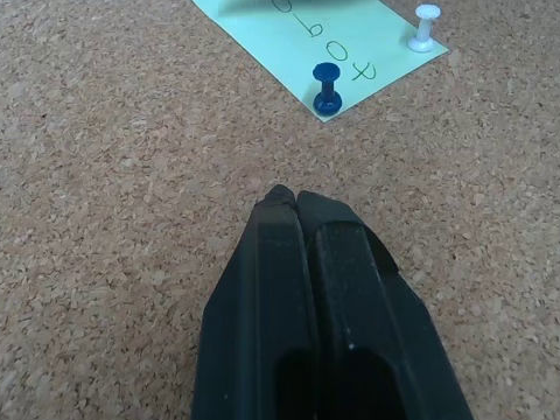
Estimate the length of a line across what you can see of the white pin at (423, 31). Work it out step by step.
Real size ≈ 1.4 cm
Edges: (419, 51), (430, 5)
Size in the image = √((430 - 419)² + (51 - 5)²) = 47 px
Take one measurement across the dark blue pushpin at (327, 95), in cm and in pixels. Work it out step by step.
Real size ≈ 1.5 cm
Edges: (327, 62), (327, 116)
Size in the image = 116 - 62 = 54 px
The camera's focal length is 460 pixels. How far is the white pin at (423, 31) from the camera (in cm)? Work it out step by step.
Distance from the camera = focal length × real size / size in the image = 460 × 1.4 / 47 = 13.7 cm
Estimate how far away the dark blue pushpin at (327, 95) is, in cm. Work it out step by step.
Distance from the camera = focal length × real size / size in the image = 460 × 1.5 / 54 = 12.8 cm
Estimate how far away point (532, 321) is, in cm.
9.3
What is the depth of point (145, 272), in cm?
10.0
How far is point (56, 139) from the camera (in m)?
0.122
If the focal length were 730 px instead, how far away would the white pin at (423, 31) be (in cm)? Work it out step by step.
Distance from the camera = focal length × real size / size in the image = 730 × 1.4 / 47 = 21.7 cm
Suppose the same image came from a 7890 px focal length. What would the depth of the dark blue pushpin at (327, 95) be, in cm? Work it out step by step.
Distance from the camera = focal length × real size / size in the image = 7890 × 1.5 / 54 = 219.2 cm
